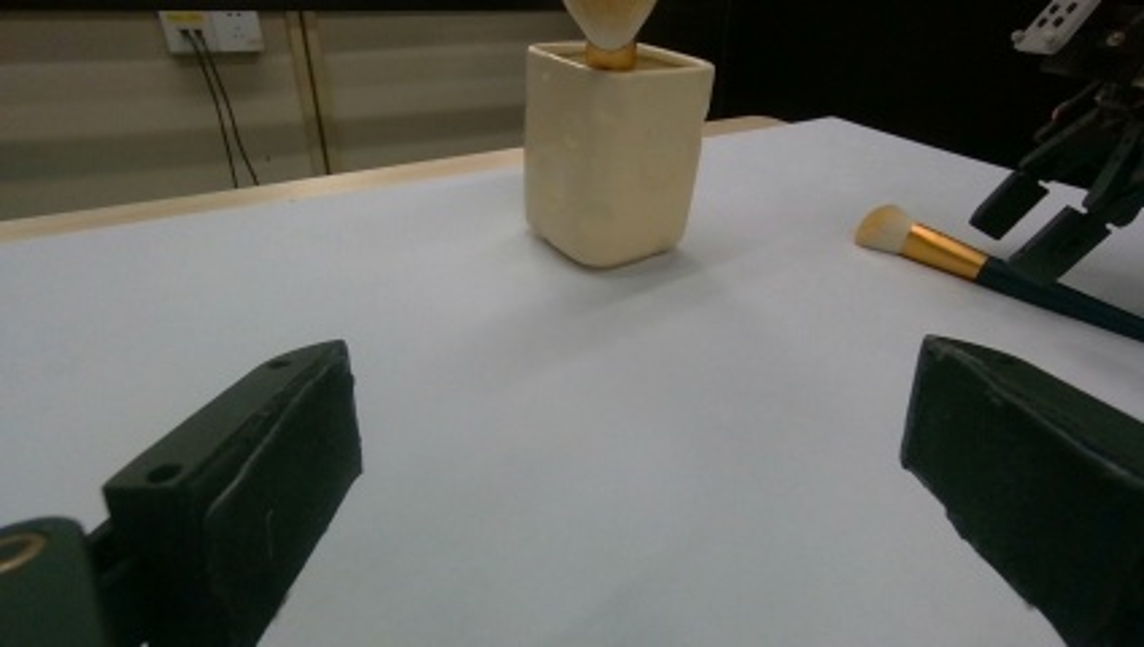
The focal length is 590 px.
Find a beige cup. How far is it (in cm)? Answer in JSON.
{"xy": [613, 122], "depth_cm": 28.3}
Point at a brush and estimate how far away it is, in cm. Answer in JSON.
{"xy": [891, 235], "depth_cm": 37.3}
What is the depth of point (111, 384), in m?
0.232
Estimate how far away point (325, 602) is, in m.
0.163
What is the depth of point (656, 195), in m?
0.322
